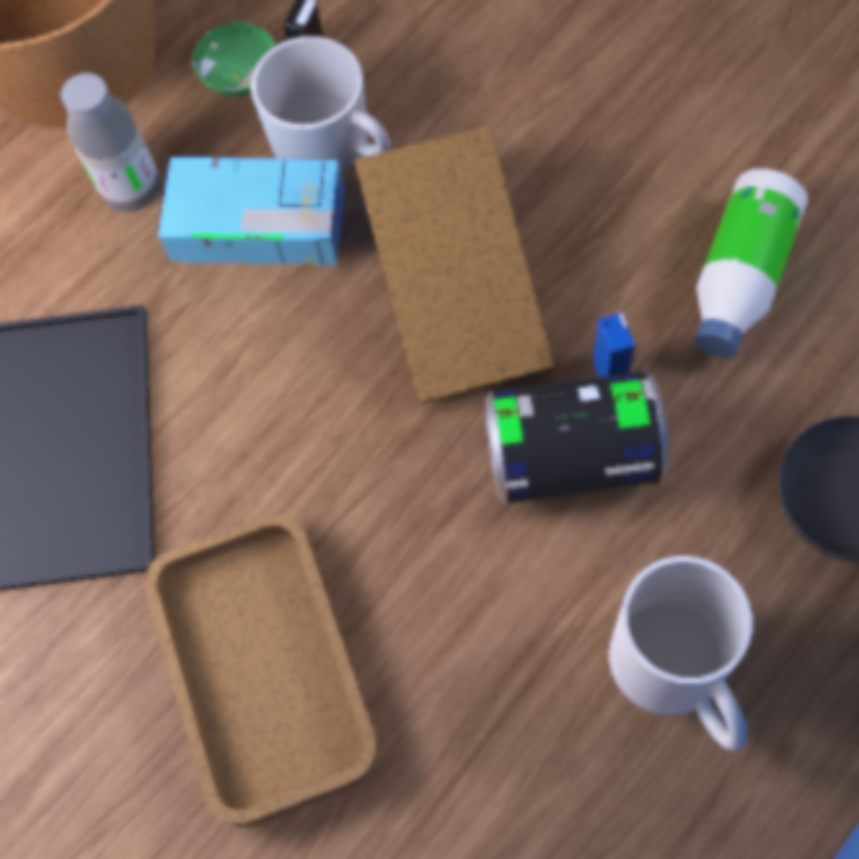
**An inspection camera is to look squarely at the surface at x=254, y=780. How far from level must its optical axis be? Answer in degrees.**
90

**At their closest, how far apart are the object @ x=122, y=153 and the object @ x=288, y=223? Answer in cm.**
1.7

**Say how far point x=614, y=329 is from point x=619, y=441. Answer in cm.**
7.9

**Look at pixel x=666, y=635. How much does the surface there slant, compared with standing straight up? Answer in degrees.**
90

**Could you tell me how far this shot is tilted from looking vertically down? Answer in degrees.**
22

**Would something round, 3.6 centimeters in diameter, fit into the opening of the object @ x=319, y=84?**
Yes.

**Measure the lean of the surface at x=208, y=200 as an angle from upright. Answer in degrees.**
90

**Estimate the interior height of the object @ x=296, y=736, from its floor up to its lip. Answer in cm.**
2.1

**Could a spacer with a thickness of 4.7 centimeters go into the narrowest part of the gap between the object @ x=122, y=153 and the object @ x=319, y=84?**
Yes.

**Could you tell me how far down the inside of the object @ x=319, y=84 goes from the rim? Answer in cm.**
5.9

